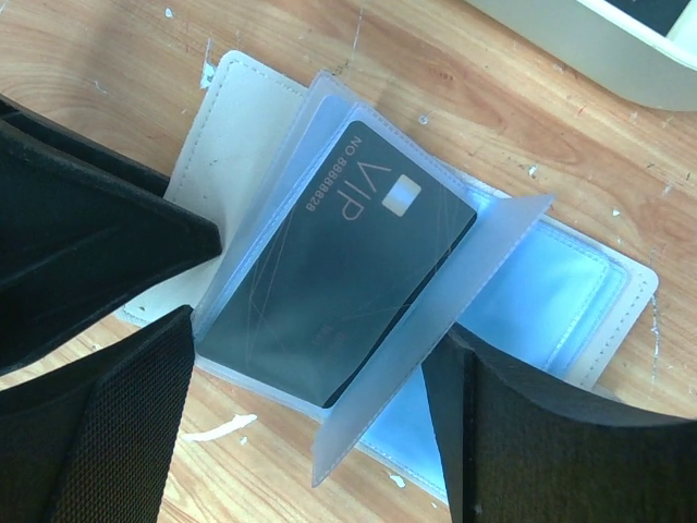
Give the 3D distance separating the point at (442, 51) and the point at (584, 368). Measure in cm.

11.6 cm.

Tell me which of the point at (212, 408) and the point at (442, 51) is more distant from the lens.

The point at (212, 408).

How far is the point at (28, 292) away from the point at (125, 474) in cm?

6.3 cm.

